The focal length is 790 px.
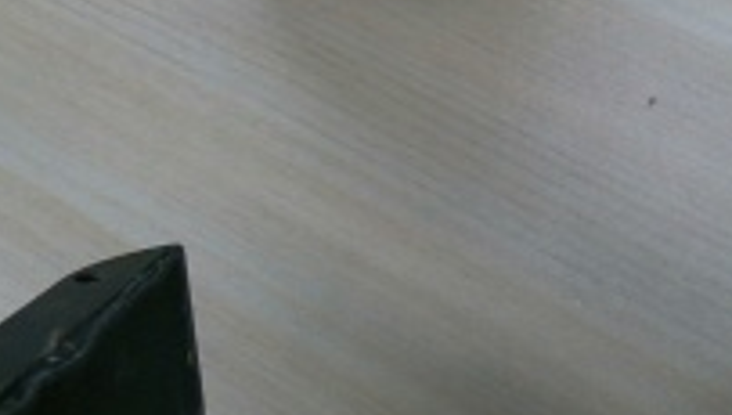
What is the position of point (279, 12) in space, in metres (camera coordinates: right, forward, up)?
(-0.015, 0.153, 0.036)

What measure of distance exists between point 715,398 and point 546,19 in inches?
2.90

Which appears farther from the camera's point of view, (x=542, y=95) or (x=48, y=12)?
(x=48, y=12)

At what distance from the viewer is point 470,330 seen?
13.0cm

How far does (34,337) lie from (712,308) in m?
0.099

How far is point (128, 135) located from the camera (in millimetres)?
152

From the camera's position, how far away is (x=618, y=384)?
0.403 feet

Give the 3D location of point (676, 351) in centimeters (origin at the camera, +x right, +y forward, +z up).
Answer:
(5.1, 12.2, -2.4)

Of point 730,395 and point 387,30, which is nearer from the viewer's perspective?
point 730,395

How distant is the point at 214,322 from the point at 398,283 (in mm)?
32

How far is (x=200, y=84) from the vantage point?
0.152m

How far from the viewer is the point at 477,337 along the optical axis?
129 millimetres

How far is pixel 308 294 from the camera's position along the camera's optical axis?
137mm

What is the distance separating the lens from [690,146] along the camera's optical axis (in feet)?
0.430

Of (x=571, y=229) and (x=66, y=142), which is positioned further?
(x=66, y=142)

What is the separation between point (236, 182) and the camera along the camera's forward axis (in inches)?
5.71

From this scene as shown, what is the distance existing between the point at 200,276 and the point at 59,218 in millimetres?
28

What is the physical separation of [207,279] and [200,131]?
0.027 meters

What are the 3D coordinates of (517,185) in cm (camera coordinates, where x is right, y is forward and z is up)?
(2.7, 13.5, 0.4)

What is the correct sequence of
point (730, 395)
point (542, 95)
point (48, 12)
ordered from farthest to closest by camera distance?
point (48, 12) → point (542, 95) → point (730, 395)

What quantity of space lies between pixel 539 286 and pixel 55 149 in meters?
0.090

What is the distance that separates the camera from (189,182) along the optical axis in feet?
0.482

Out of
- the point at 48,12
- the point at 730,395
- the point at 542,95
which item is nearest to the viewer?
the point at 730,395
